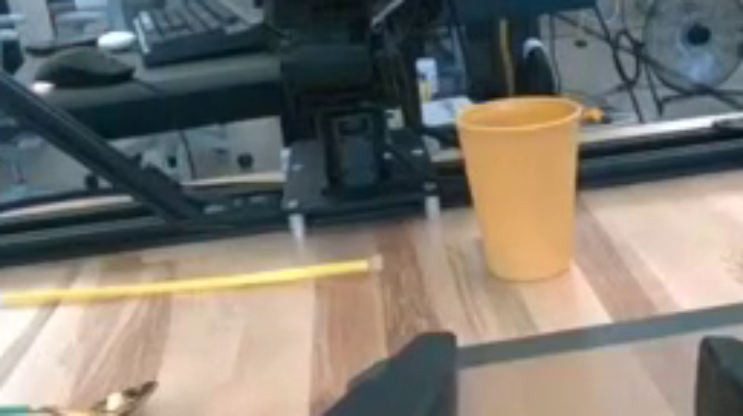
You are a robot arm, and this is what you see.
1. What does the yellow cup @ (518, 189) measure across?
2.5in
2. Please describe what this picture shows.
The picture shows a wooden surface holding an orange-yellow cup and a thin yellow stick, with dark metal framing, a keyboard and a fan in the background and dark gripper fingers at the lower edge.
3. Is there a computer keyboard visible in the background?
Yes, a dark keyboard is visible in the background.
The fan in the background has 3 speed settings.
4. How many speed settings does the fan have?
3 speed settings
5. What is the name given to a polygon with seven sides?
A polygon with seven sides is called a heptagon.
